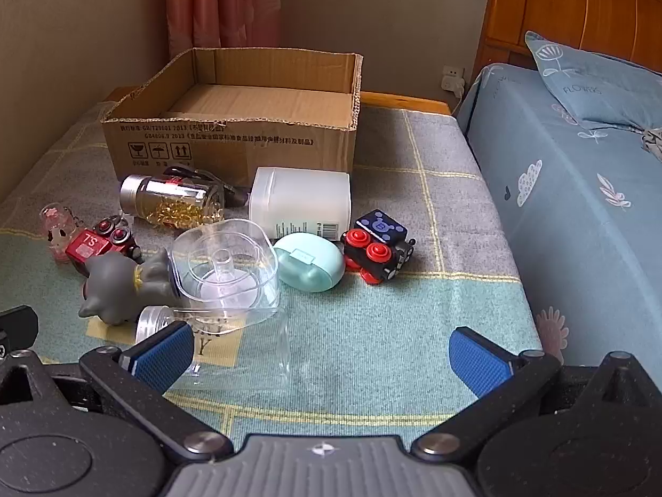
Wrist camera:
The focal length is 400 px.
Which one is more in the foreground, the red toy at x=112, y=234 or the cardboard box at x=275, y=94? red toy
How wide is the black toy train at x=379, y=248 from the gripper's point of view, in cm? 4.9
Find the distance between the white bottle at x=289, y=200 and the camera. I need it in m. 0.325
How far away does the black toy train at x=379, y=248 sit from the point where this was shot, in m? 0.304
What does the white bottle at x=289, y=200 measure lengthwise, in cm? 8.4
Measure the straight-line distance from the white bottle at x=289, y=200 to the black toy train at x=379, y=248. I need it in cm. 8.3
